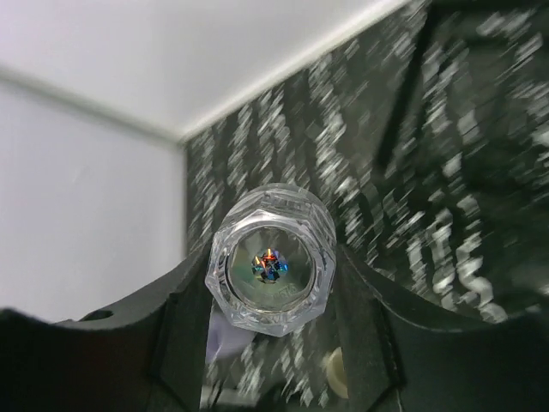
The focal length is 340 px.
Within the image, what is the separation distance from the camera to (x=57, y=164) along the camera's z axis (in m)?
0.822

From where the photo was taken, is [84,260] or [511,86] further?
[84,260]

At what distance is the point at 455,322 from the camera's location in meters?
0.065

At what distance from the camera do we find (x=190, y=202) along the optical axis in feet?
3.125

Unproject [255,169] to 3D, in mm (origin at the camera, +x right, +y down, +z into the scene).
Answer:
(-55, -96, 808)

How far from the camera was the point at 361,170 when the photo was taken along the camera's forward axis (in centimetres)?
62.5

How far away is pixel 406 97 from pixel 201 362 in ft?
1.958

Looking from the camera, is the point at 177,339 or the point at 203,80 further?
the point at 203,80

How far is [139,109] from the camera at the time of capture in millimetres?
924

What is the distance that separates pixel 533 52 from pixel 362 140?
0.914ft

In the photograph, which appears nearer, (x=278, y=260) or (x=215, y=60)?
(x=278, y=260)

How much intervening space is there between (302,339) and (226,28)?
0.645 meters

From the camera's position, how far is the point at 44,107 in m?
0.829

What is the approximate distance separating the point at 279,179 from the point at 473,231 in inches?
15.73

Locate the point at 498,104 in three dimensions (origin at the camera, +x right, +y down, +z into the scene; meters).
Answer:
(0.332, -0.158, 0.499)

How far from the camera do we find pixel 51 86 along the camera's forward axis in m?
0.811

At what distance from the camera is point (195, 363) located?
0.107 meters

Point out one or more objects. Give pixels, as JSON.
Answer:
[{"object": "clear glass", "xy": [270, 269]}]
